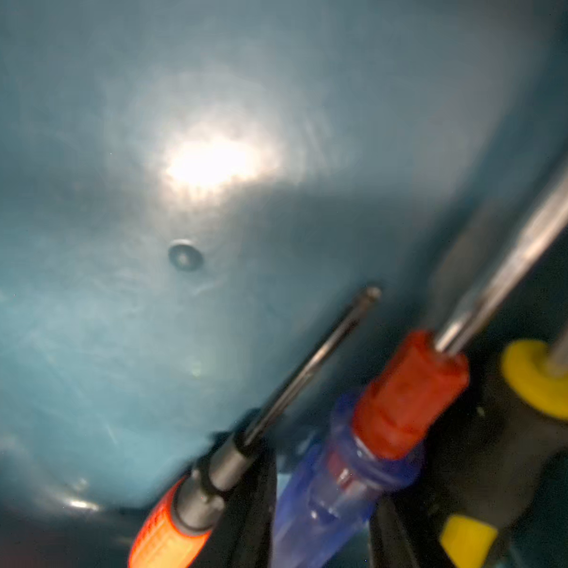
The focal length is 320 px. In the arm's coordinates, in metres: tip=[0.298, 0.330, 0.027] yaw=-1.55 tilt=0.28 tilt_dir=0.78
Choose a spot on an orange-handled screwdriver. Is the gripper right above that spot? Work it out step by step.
Orange-handled screwdriver: at (167, 531)
Spot straight below the gripper: (326, 469)
Offset right in the image ≈ -0.044 m
Offset up in the image ≈ -0.014 m
Image right, in the arm's axes = (cos(yaw), sin(yaw)) = (cos(-1.55), sin(-1.55)) = (0.021, -1.000)
Image up, in the arm's axes = (-sin(yaw), cos(yaw)) = (1.000, 0.021)
Move = offset right × image right + offset up × image up = -0.044 × (0.021, -1.000) + (-0.014) × (1.000, 0.021) = (-0.015, 0.044) m
New position = tip + move = (0.298, 0.330) + (-0.015, 0.044) = (0.283, 0.374) m
Length of the move = √((-0.015)² + 0.044²) = 0.046 m
Lined up (within 0.02 m)? 0.046 ≥ 0.02, so no
